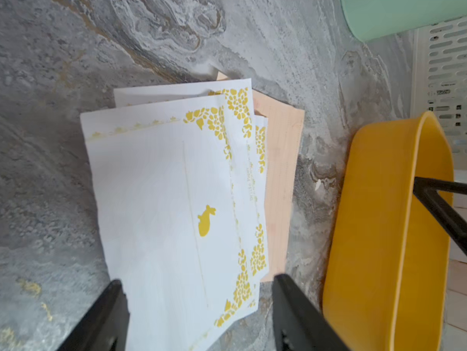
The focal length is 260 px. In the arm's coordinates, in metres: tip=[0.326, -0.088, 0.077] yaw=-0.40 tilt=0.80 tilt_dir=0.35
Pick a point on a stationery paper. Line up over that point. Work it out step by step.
Stationery paper: pixel (169, 197)
Spot straight below the gripper: (139, 244)
Offset right in the image ≈ 0.017 m
Offset up in the image ≈ 0.021 m
Image right, in the arm's axes = (cos(yaw), sin(yaw)) = (cos(-0.40), sin(-0.40)) = (0.921, -0.389)
Image up, in the arm's axes = (-sin(yaw), cos(yaw)) = (0.389, 0.921)
Move = offset right × image right + offset up × image up = 0.017 × (0.921, -0.389) + 0.021 × (0.389, 0.921) = (0.024, 0.013) m
Goal = tip + move = (0.326, -0.088) + (0.024, 0.013) = (0.350, -0.075) m
Length of the move = √(0.024² + 0.013²) = 0.027 m
Lined up to begin with (within 0.02 m)? 0.027 ≥ 0.02, so no
